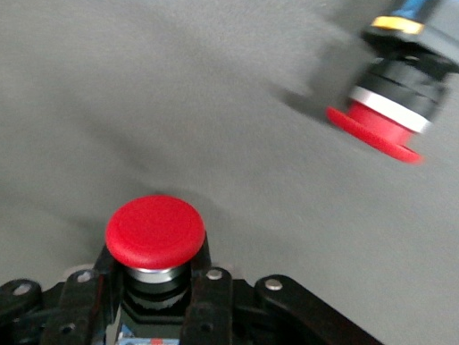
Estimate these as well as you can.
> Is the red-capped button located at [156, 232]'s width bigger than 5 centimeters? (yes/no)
no
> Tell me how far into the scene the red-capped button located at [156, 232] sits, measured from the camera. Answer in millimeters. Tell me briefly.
From the lens, the red-capped button located at [156, 232] is about 127 millimeters away.
